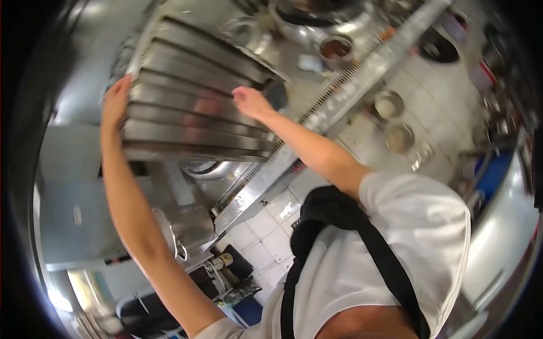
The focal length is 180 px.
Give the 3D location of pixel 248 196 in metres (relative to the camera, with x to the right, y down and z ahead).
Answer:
(-0.139, 0.131, 0.766)

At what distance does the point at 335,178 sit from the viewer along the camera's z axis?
1.200 feet

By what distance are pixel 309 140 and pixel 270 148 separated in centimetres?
40.9

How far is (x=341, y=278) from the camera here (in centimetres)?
16.4

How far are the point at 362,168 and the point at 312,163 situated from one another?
111 mm

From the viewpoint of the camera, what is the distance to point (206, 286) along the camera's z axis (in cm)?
125.8

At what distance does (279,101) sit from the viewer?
2.208 feet

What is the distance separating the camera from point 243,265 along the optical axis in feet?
5.86

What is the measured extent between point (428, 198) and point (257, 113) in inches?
15.14

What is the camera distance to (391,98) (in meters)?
0.98

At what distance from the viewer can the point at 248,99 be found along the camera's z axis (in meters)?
0.41

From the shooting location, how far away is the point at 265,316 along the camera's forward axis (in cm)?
18.1

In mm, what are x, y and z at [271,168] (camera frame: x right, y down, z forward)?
(-30, 3, 690)

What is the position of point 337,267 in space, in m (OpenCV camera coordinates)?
(0.075, 0.128, 0.190)

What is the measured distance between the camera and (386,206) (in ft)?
0.63
